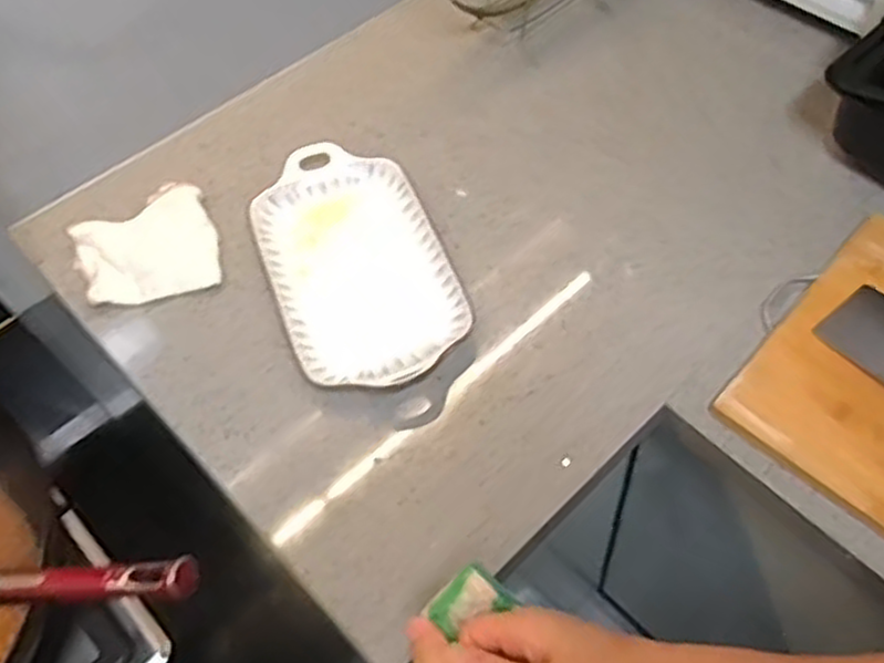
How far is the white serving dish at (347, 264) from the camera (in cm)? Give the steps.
Endpoints: (301, 148), (406, 384)
True size ≈ 24.6 cm
Apparent size = √((406 - 301)² + (384 - 148)²) = 258 px
Focal length ≈ 810 px
Distance = focal length · true size / apparent size = 810 · 24.6 / 258 = 77.2 cm
